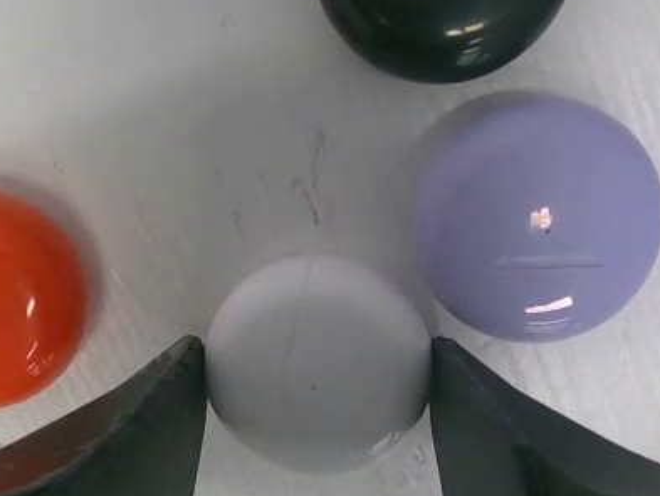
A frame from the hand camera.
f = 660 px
How far is the spot at x=266, y=36 from where the picture was taken? Answer in centimeters. Number only.
14.0
Can you tell how far the spot at x=205, y=283 is from the camera? Answer in centimeters. Number only.
15.2
is the camera less than 30 centimetres away from the spot at x=538, y=29
yes
I need to know if the spot at x=644, y=401 is closer than 30 centimetres to the camera.
yes
